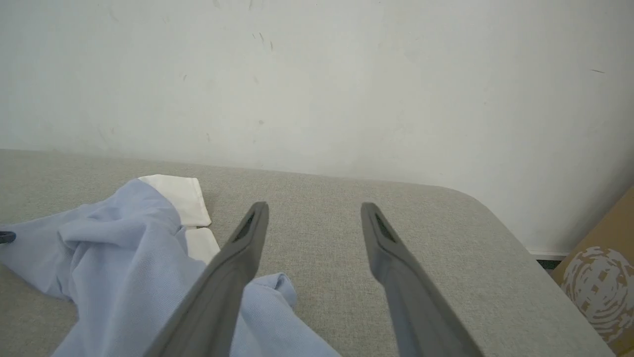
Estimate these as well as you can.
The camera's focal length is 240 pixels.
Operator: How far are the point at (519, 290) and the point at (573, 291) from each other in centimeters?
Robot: Roughly 63.7 centimetres.
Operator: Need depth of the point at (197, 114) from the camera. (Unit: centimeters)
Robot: Roughly 54.1 centimetres.
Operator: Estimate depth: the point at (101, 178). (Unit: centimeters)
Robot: Roughly 36.6 centimetres.
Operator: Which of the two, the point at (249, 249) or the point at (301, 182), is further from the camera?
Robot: The point at (301, 182).
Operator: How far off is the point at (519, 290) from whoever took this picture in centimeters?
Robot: Roughly 27.0 centimetres.
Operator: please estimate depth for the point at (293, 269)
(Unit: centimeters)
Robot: Roughly 25.4 centimetres.
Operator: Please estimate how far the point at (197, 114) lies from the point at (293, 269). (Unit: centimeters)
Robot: Roughly 44.2 centimetres.
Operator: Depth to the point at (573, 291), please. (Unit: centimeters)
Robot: Roughly 63.8 centimetres.
